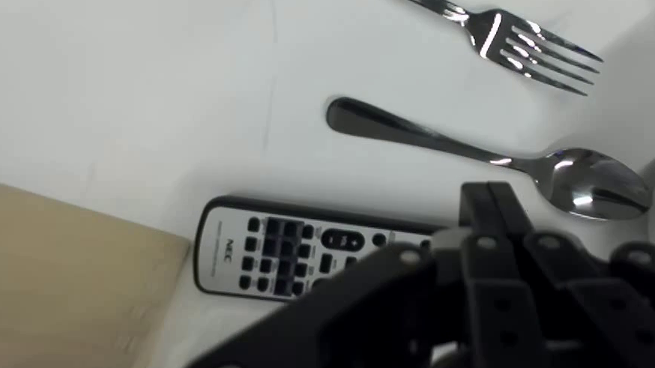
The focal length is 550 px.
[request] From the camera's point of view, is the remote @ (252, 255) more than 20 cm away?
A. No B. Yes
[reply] B.
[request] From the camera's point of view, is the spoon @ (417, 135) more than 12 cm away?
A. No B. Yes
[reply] B.
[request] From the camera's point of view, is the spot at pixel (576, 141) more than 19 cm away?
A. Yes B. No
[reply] A.
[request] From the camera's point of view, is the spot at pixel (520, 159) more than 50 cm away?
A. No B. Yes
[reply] A.
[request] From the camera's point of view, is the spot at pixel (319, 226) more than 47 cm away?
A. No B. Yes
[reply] A.
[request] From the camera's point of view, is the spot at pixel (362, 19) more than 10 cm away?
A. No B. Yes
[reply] B.
